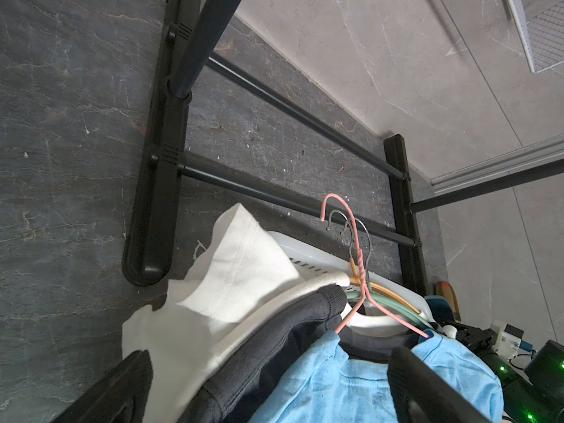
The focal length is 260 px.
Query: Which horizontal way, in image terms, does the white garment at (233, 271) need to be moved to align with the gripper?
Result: Right
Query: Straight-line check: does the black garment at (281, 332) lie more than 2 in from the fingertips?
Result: Yes
